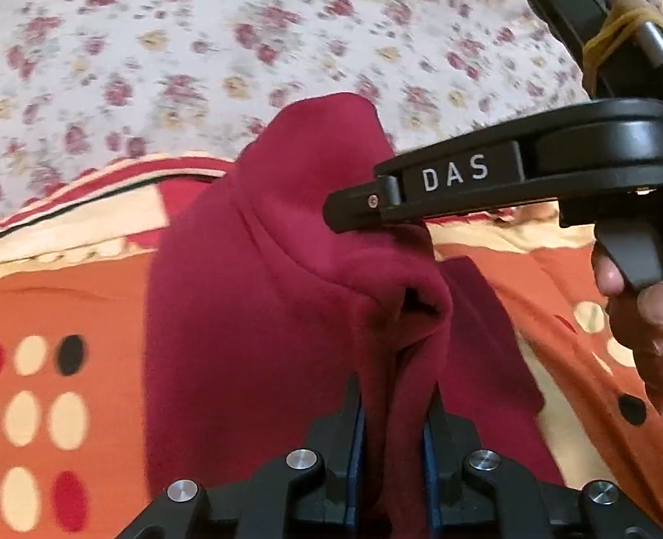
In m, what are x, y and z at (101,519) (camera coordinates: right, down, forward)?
(-0.127, 0.125, 0.145)

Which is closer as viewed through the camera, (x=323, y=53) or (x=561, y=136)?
(x=561, y=136)

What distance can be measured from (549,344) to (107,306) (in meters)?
0.349

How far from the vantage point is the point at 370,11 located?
0.370 metres

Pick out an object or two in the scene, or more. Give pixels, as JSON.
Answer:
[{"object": "dark red fleece garment", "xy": [268, 291]}]

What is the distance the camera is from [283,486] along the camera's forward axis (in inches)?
2.68

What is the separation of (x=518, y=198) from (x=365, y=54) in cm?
37.8

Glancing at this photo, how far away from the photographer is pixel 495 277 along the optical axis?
34.1 cm

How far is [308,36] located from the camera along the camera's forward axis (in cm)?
35.4

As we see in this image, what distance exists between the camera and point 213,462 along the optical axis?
0.128 m

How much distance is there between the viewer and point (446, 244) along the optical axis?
1.253 feet

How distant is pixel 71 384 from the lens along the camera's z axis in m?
0.201

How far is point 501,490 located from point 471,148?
7.3cm

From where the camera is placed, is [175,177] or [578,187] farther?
[175,177]

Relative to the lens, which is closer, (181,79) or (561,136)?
(561,136)

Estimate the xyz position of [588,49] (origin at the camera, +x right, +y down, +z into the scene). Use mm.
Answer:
(57, -53, 65)

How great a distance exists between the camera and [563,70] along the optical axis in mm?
456

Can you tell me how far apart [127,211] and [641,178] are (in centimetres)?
36.9
